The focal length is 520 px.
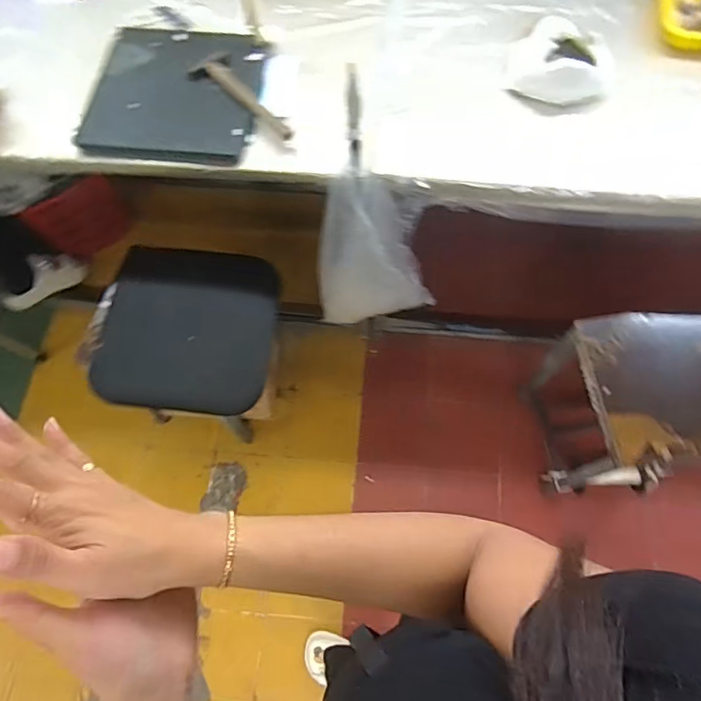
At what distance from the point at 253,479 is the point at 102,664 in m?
1.175

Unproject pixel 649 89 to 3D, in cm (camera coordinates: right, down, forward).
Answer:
(61.2, -53.5, 106.4)

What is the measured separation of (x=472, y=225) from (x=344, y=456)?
0.736 meters

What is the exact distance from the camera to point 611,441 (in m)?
0.966

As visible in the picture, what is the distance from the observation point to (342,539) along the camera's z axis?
0.347 meters

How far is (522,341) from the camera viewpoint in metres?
1.437

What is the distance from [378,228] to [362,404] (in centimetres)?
67.8

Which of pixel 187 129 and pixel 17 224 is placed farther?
pixel 17 224

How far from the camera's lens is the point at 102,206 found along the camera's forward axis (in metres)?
1.667

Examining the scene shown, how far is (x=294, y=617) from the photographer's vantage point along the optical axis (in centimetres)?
133.6

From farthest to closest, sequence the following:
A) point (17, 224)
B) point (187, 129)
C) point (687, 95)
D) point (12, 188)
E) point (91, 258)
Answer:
point (91, 258)
point (17, 224)
point (12, 188)
point (687, 95)
point (187, 129)

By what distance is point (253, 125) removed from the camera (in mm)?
939

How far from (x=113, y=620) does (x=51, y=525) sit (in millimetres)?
66

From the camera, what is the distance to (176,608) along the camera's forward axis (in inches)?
13.32

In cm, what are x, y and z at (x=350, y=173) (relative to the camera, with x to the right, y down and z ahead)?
(0.0, -30.9, 90.9)

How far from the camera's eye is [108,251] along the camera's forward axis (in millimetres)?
1618

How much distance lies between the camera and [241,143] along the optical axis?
0.928m

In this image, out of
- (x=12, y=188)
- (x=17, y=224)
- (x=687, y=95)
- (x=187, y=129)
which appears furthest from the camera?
(x=17, y=224)

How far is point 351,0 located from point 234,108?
0.369m

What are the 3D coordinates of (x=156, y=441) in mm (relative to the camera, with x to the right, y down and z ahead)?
(-557, 263, 1489)

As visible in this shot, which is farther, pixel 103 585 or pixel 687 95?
pixel 687 95

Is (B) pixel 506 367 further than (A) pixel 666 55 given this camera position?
Yes

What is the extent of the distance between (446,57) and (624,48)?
0.373 metres
